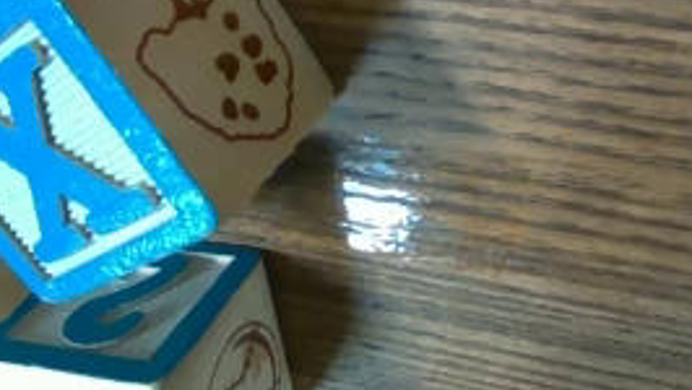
As far as I can tell, the point at <654, 321> is 4.1 in from the camera.
The point at <649, 287> sits 4.0 in from the camera.
From the viewpoint of this photo, the point at <464, 165> is 4.0 in away.
